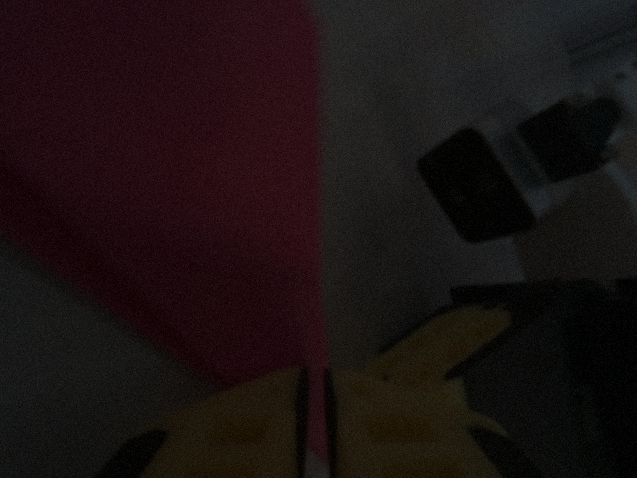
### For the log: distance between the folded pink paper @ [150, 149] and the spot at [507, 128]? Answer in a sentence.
I'd say 10.6 cm.

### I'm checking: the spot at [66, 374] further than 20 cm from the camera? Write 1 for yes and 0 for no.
0

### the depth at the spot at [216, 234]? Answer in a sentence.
Its depth is about 9.5 cm.

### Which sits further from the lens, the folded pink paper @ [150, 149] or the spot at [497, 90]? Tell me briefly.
The spot at [497, 90], by depth.

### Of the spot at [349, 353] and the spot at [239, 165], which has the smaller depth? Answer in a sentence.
That's the spot at [239, 165].

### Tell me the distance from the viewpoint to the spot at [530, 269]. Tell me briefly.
Around 15.3 cm.

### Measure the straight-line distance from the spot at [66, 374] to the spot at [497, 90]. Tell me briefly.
Approximately 32.5 cm.

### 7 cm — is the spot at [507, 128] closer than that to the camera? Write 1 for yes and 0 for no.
0

